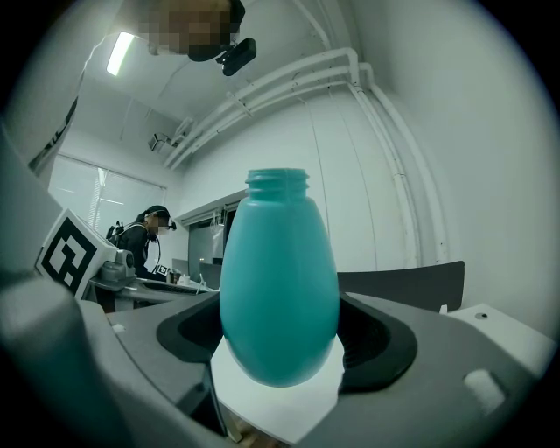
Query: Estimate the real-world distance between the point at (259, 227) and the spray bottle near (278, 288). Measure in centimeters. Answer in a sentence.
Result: A string stretched from the point at (259, 227) to the spray bottle near (278, 288) would measure 3.4 cm.
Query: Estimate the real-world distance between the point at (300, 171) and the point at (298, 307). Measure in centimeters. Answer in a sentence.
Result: A string stretched from the point at (300, 171) to the point at (298, 307) would measure 7.7 cm.
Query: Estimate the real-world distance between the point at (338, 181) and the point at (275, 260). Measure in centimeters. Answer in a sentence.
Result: A string stretched from the point at (338, 181) to the point at (275, 260) would measure 100.7 cm.
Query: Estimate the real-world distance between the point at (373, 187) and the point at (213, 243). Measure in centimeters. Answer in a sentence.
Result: A string stretched from the point at (373, 187) to the point at (213, 243) would measure 201.6 cm.
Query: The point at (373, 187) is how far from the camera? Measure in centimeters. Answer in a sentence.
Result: In camera coordinates, the point at (373, 187) has a depth of 77.8 cm.
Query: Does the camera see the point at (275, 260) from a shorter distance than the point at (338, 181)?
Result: Yep
